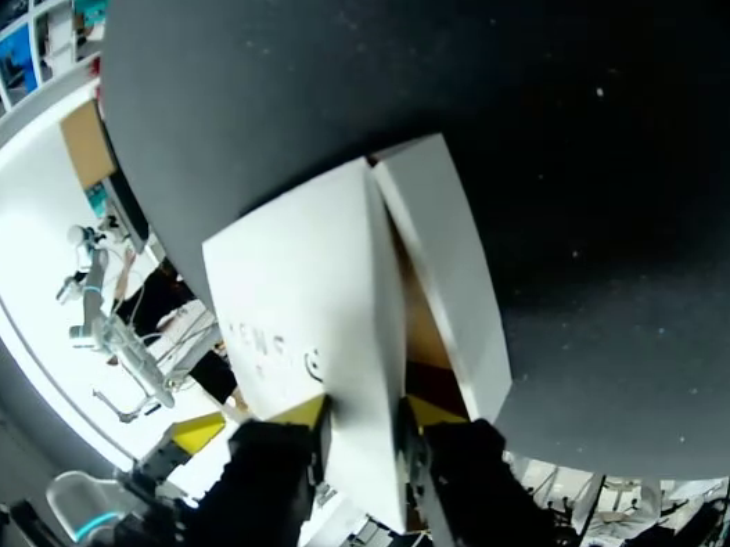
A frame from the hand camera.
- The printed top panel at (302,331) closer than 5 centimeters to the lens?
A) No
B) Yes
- A
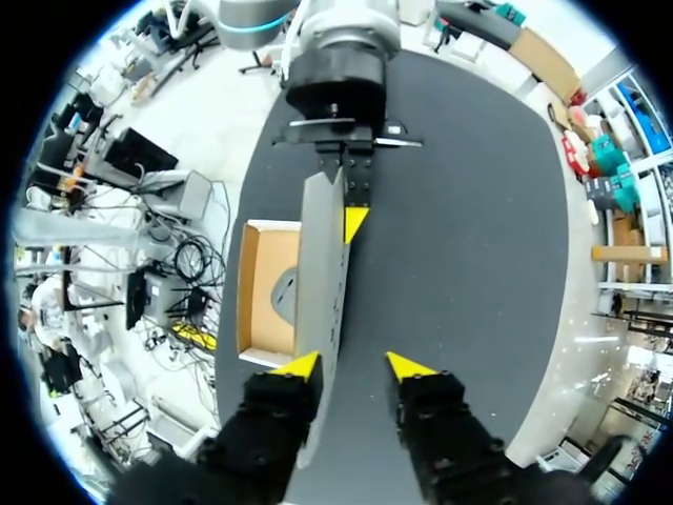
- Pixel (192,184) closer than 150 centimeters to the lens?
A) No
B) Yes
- B
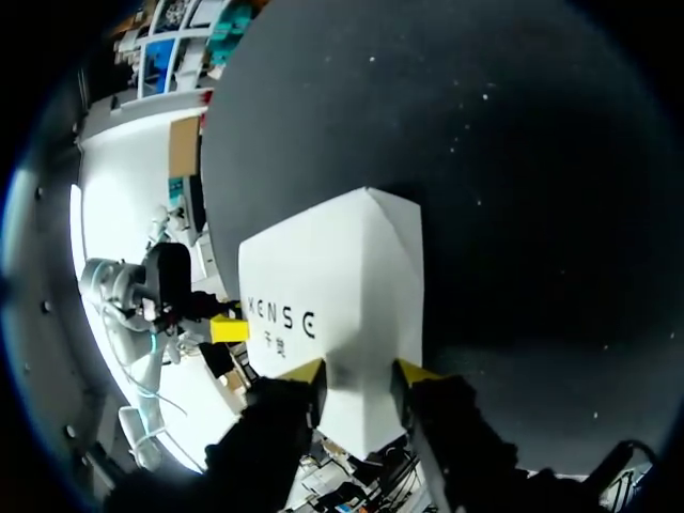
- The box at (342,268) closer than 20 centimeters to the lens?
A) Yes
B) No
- A
